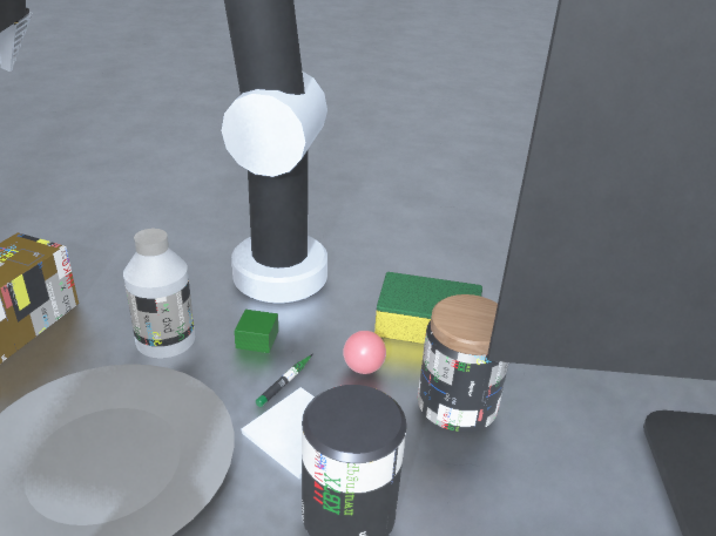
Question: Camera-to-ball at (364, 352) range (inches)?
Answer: About 25 inches.

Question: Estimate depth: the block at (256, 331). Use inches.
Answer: About 27 inches.

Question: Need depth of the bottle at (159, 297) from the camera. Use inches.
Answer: About 25 inches.

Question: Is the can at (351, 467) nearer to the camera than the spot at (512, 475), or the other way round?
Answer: The can at (351, 467).

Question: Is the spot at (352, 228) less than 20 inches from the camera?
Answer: No.

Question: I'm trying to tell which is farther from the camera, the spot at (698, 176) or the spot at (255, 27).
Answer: The spot at (255, 27).

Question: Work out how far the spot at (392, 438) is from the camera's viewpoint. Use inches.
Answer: About 18 inches.

